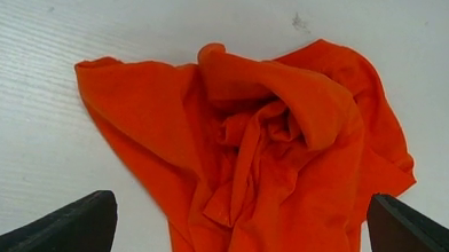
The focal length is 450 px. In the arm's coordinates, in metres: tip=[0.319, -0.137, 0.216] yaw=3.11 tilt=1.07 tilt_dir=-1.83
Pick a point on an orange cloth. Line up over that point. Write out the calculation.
Orange cloth: pixel (262, 158)
Going straight down, the gripper lands at: (147, 209)
Offset right in the picture ≈ 0.074 m
Offset up in the picture ≈ 0.035 m
Picture right, in the arm's axes = (cos(yaw), sin(yaw)) = (cos(3.11), sin(3.11)) = (-1.000, 0.032)
Picture up, in the arm's axes = (-sin(yaw), cos(yaw)) = (-0.032, -1.000)
Move = offset right · picture right + offset up · picture up = 0.074 · (-1.000, 0.032) + 0.035 · (-0.032, -1.000) = (-0.075, -0.033) m
Target = tip + move = (0.319, -0.137) + (-0.075, -0.033) = (0.244, -0.170) m
Distance to move = √((-0.075)² + (-0.033)²) = 0.082 m
Lined up before the move (within 0.02 m)? 0.082 ≥ 0.02, so no
